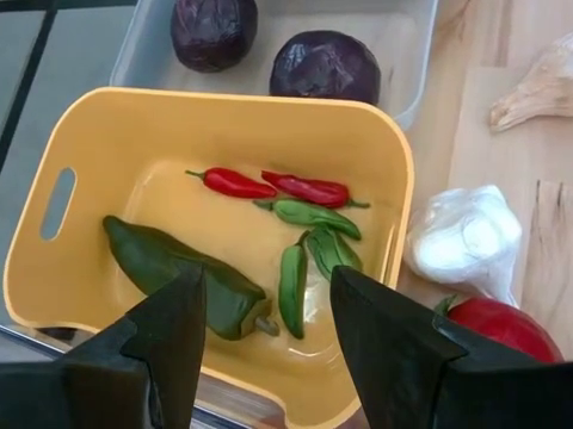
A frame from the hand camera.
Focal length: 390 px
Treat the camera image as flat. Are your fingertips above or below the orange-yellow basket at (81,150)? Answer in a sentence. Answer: In the camera image, the fingertips are below the orange-yellow basket at (81,150).
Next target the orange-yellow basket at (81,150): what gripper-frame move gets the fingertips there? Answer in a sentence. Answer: The displacement from the fingertips to the orange-yellow basket in the end-effector frame is 10.9 centimetres left, 1.1 centimetres up and 15.3 centimetres forward.
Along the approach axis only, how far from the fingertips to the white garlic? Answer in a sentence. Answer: Along where the gripper points, the separation between its tips and the white garlic is 6.2 centimetres.
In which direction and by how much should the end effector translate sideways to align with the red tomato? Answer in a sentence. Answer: Laterally, the red tomato lies away from the gripper tips by 9.8 centimetres right.
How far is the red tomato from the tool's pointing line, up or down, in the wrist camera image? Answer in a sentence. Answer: In the eye-in-hand camera, the up/down gap between the gripper's aim and the red tomato is 4.0 centimetres down.
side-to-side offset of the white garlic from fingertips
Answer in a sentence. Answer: I need to move sideways to line up with the white garlic, and the move is 9.5 centimetres right.
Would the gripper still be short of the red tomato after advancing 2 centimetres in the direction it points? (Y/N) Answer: Y
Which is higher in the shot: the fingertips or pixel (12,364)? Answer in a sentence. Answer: In the shot, the fingertips appear higher than pixel (12,364).
